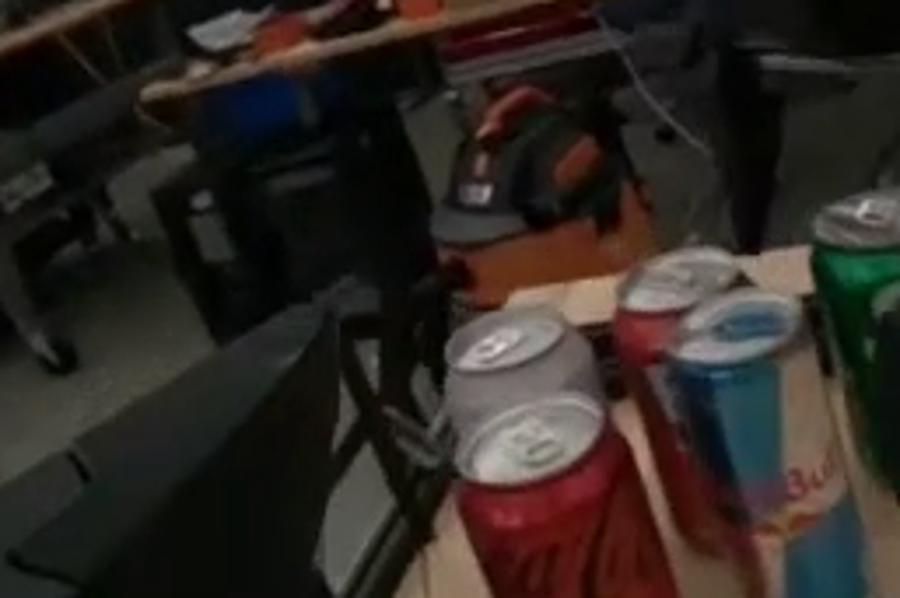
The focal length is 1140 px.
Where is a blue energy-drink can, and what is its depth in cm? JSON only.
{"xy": [744, 354], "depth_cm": 39.0}
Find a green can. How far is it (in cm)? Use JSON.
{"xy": [870, 281], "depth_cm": 45.9}
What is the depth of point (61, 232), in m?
4.144
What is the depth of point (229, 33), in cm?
330.8
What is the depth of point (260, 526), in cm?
8.2
